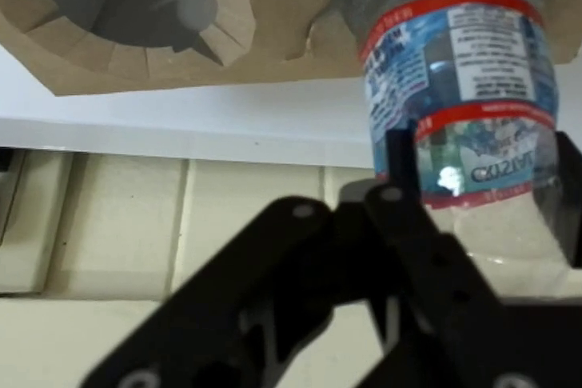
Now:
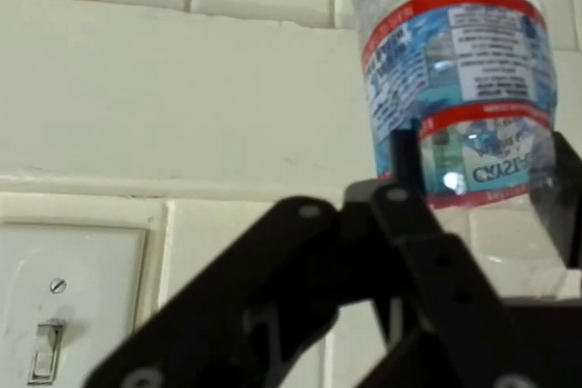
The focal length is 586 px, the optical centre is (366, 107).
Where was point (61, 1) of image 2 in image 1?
[27, 304]
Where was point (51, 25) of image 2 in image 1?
[18, 331]
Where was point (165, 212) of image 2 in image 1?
out of view
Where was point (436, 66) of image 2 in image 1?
moved
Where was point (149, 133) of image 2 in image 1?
out of view
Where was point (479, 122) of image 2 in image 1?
moved
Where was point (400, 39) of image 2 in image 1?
moved
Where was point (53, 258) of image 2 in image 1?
out of view
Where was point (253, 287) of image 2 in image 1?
on the gripper
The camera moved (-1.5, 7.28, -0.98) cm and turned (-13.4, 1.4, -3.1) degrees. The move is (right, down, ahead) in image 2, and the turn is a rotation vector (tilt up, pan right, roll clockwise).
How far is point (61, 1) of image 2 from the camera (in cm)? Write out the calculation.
Match in image 1: (27, 304)
Lens distortion: small
Corrected for the turn = (27, 304) rotated by (13.4, -1.4, 3.1) degrees = (17, 144)
Disparity in y = 144 − 1 = 143 px
Pixels from centre = 144 − 107 = 37 px
Depth = (focal length × move down − pixels from centre × move ahead) ÷ disparity = (586 × 7.28 − 37 × (-0.98)) ÷ 143 = (4266.08 − (-36.26)) ÷ 143 = 4302.34 ÷ 143 = 30.1 cm
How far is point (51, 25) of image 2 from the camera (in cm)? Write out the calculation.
Match in image 1: (18, 331)
Lens distortion: small
Corrected for the turn = (18, 331) rotated by (13.4, -1.4, 3.1) degrees = (11, 168)
Disparity in y = 168 − 25 = 143 px
Pixels from centre = 168 − 107 = 61 px
Depth = (focal length × move down − pixels from centre × move ahead) ÷ disparity = (586 × 7.28 − 61 × (-0.98)) ÷ 143 = (4266.08 − (-59.78)) ÷ 143 = 4325.86 ÷ 143 = 30.3 cm
